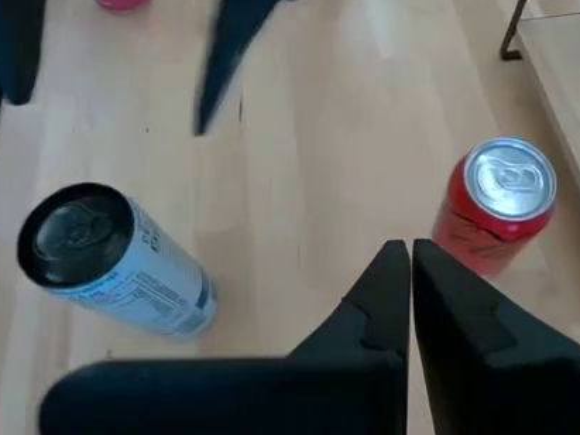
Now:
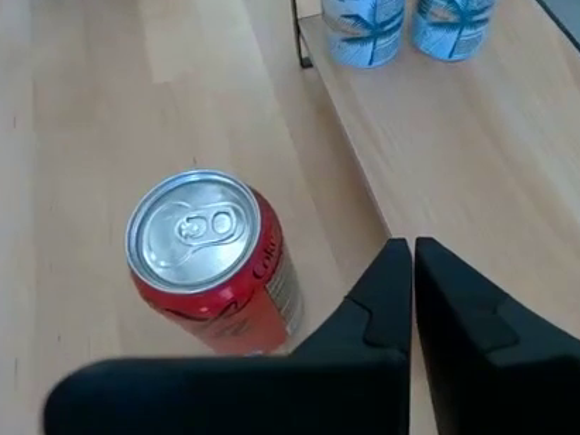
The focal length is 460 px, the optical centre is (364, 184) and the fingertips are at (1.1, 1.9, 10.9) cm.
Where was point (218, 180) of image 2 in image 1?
[522, 148]
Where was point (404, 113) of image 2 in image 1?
out of view
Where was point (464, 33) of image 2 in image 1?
out of view
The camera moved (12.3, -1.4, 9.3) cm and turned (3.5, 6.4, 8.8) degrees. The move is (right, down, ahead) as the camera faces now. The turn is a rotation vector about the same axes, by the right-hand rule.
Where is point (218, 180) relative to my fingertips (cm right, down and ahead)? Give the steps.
In image 1: (522, 148)
Lens distortion: small
With the camera's turn undone = (522, 148) rotated by (-3.5, -6.4, -8.8) degrees = (461, 158)
Parallax in x = 461 - 218 = 243 px
Pixels from centre = 461 - 364 = 97 px
Depth = (focal length * move right - pixels from centre * move ahead) / parallax = (460 * 12.3 - 97 * 9.3) / 243 = (5658 - 902.1) / 243 = 4755.9 / 243 = 19.6 cm
Right of the camera = (x - centre x) * depth / focal length = (218 - 364) * 19.6 / 460 = -6.2 cm
Down from the camera = (y - centre y) * depth / focal length = (180 - 184) * 19.6 / 460 = -0.2 cm
Offset = (right, down, depth) - fingertips = (-6.2, -0.2, 19.6) - (1.1, 1.9, 10.9) = (-7.3, -2.1, 8.7) cm
Between the fingers? no
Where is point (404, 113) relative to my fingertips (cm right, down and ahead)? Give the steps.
In image 1: out of view, so can't triangulate
Depth: about 32.2 cm
Right of the camera = (x - centre x) * depth / focal length = (404 - 364) * 32.2 / 460 = 2.8 cm
Down from the camera = (y - centre y) * depth / focal length = (113 - 184) * 32.2 / 460 = -5.0 cm
Offset = (right, down, depth) - fingertips = (2.8, -5.0, 32.2) - (1.1, 1.9, 10.9) = (1.7, -6.9, 21.3) cm
Between the fingers? no
